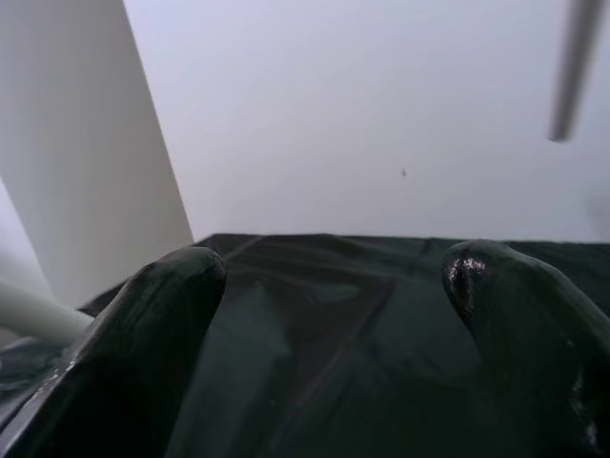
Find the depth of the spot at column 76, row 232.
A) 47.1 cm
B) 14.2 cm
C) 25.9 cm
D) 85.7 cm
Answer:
D)
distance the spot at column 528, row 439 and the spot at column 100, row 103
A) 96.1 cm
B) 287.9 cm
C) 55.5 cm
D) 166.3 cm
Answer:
A)
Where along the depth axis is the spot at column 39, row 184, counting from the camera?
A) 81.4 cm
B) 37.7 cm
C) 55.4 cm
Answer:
A)
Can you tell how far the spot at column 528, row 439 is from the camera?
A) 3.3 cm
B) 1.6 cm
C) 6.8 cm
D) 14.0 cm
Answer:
C)
